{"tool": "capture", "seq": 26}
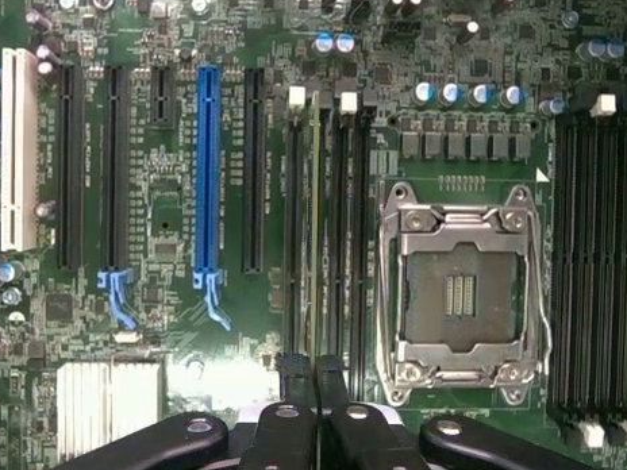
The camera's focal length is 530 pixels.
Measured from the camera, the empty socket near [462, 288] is 249 mm away.
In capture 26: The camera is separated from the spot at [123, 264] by 234 mm.
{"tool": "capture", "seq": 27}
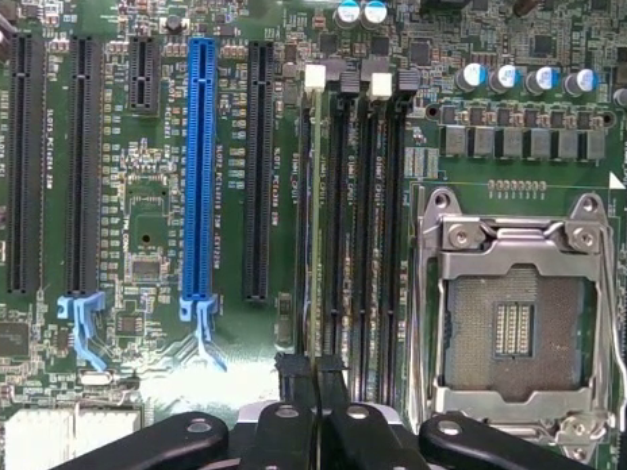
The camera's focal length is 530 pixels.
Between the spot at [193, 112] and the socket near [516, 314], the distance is 137 mm.
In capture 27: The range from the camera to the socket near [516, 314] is 200 mm.
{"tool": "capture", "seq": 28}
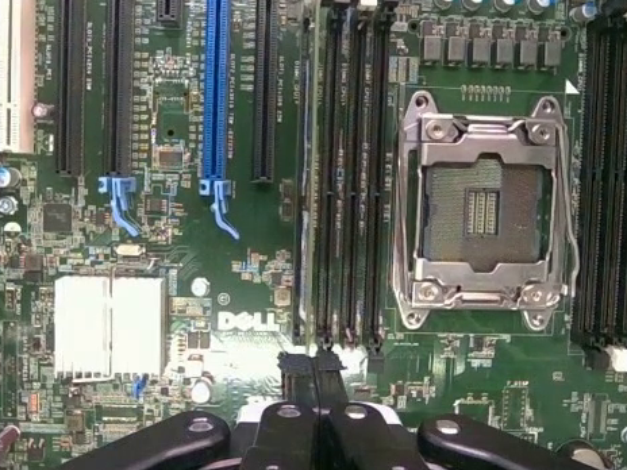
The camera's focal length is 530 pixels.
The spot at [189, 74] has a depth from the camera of 220 mm.
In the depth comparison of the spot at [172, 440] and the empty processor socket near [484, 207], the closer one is the spot at [172, 440].
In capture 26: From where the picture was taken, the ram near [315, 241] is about 242 mm away.
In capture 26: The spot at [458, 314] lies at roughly 249 mm from the camera.
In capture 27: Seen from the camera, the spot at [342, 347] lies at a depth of 196 mm.
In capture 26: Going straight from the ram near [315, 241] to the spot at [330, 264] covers 13 mm.
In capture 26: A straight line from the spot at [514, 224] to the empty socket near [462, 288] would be 37 mm long.
